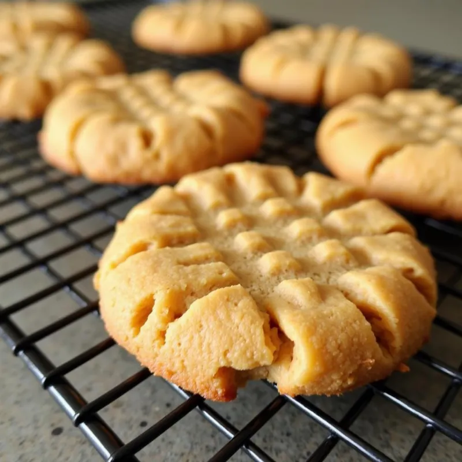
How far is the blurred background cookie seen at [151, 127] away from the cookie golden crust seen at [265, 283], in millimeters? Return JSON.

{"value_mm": 70}

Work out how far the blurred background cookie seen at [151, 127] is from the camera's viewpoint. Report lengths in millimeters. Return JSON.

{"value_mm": 210}

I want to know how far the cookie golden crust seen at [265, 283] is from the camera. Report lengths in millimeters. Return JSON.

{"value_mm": 158}

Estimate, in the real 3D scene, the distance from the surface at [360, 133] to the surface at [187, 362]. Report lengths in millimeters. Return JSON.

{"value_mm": 86}

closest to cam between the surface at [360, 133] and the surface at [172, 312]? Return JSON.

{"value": "surface at [172, 312]"}

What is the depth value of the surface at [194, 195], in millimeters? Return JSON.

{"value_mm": 184}

